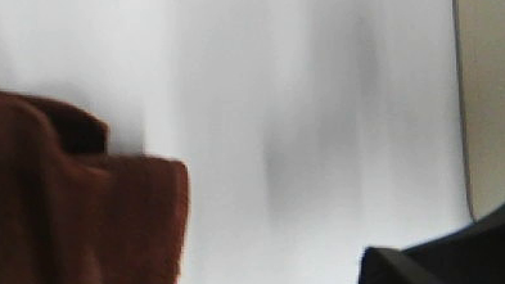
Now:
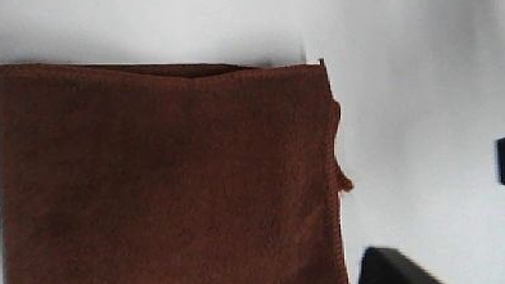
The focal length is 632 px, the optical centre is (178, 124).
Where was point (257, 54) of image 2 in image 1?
[53, 73]
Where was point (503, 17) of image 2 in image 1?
[359, 54]
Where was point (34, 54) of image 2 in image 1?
out of view
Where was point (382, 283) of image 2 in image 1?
on the gripper
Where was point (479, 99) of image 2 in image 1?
[331, 147]
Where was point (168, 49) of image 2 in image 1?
out of view
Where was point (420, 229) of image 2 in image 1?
out of view
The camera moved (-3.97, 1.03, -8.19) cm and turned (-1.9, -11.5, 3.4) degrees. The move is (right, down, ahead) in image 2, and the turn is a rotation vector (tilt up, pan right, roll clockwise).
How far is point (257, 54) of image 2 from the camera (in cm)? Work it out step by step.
Same point in image 1: (53, 73)
Lens distortion: small
With the camera's turn undone = (53, 73) rotated by (1.9, 11.5, -3.4) degrees = (178, 57)
Shift in x = 178 - 257 = -79 px
Pixels from centre = 178 - 178 = 0 px
Depth = (focal length * move right - pixels from centre * move ahead) / shift = (632 * (-3.97) - 0 * (-8.19)) / (-79) = (-2509.04 - 0) / (-79) = -2509.04 / (-79) = 31.8 cm
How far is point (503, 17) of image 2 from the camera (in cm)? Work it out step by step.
Same point in image 1: (359, 54)
Lens distortion: small
With the camera's turn undone = (359, 54) rotated by (1.9, 11.5, -3.4) degrees = (502, 10)
Shift in y = 10 - 17 = -7 px, too small to triangulate
Estimated depth ≈ 41.1 cm
